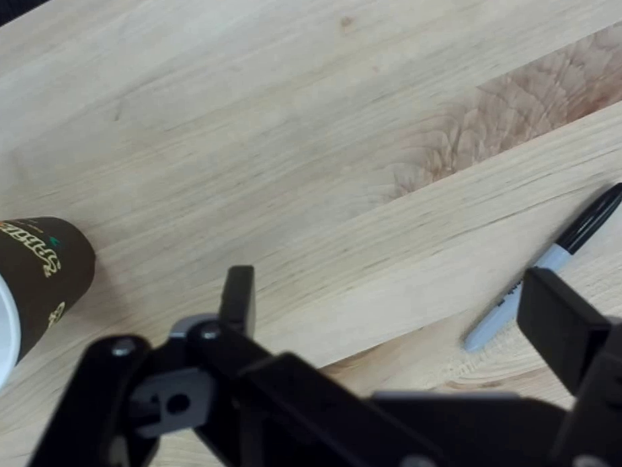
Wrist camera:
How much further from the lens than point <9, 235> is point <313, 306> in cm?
7.6 centimeters
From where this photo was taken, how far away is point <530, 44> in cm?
29.0 centimeters
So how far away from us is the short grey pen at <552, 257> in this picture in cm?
30.5 centimeters
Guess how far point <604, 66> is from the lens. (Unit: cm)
29.2 centimeters
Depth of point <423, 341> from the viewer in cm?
32.8 centimeters
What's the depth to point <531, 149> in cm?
30.2 centimeters
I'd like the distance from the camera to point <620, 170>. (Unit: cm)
30.3 centimeters
